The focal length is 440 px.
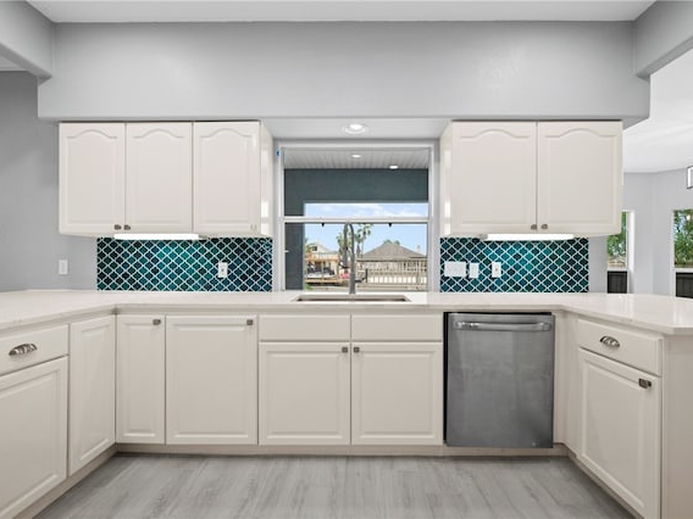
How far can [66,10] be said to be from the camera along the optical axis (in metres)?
2.48

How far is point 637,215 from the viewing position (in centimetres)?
684

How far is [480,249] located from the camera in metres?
3.03

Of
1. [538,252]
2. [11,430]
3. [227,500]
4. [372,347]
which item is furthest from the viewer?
[538,252]

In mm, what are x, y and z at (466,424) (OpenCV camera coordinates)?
(641, 880, 2308)

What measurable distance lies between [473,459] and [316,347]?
3.45 ft

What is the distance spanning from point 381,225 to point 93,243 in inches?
79.5

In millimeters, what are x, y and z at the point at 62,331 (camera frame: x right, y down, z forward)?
(-1270, 325, 1978)

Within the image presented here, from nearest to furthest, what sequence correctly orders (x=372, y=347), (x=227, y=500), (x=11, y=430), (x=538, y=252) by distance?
1. (x=11, y=430)
2. (x=227, y=500)
3. (x=372, y=347)
4. (x=538, y=252)

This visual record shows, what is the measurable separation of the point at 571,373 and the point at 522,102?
154cm

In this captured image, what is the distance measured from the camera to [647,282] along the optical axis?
22.6ft

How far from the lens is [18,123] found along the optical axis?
3.02 m

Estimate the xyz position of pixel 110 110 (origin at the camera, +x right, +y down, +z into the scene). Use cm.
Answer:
(-140, -89, 261)

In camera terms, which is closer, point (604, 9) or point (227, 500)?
point (227, 500)

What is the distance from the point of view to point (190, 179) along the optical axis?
265 cm

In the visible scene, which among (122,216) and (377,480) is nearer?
(377,480)

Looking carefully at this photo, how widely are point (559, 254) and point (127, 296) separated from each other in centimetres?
284

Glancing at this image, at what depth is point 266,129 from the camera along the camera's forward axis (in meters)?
2.81

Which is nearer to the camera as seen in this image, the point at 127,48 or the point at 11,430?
the point at 11,430

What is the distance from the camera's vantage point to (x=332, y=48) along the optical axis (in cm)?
254

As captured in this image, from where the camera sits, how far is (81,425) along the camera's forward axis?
81.9 inches

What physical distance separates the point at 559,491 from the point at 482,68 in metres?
2.27

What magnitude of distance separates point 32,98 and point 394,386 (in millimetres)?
3090
